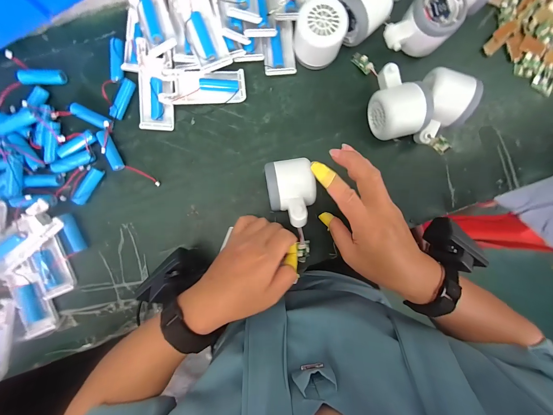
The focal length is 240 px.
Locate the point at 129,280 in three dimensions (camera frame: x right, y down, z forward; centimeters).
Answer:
(-19.4, 9.6, 31.7)

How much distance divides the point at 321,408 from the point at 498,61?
1.569 ft

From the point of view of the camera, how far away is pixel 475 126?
1.088 ft

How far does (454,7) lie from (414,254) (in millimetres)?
289

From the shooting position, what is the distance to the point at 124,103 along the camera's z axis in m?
0.31

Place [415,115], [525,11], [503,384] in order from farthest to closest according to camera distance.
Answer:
1. [525,11]
2. [415,115]
3. [503,384]

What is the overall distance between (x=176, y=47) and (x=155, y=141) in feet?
0.39

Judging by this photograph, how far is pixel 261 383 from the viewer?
0.786ft

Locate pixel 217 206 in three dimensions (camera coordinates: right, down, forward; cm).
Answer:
(-7.9, -0.2, 32.4)

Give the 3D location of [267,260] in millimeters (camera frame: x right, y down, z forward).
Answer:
(-9, 53, 245)

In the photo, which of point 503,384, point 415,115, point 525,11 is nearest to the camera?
point 503,384

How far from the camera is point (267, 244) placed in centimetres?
25.7

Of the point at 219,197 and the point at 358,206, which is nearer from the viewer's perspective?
the point at 358,206

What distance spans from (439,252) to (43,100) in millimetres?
509

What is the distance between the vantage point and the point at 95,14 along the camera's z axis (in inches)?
12.22

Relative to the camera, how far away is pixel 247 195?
32.5 centimetres

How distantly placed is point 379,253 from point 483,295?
0.552ft

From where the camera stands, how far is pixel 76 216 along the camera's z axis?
312mm

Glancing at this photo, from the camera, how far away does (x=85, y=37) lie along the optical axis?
314mm

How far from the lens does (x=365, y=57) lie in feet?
1.05

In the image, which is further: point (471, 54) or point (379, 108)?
point (471, 54)

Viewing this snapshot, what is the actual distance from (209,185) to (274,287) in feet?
0.52

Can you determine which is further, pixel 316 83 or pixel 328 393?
pixel 316 83
